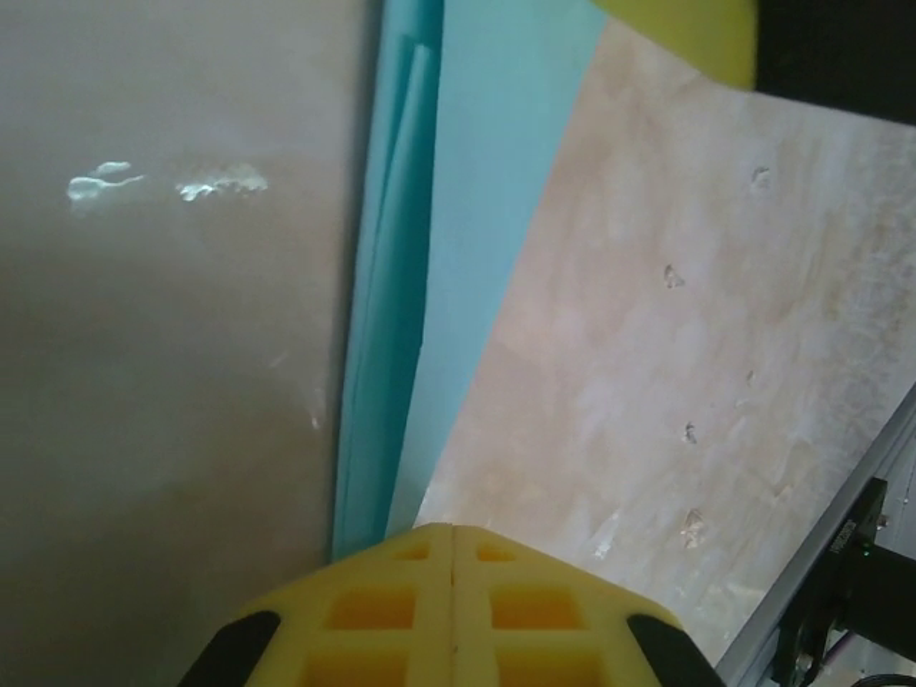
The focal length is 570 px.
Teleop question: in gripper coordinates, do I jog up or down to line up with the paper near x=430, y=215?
up
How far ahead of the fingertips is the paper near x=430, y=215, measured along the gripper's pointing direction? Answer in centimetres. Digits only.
1.6
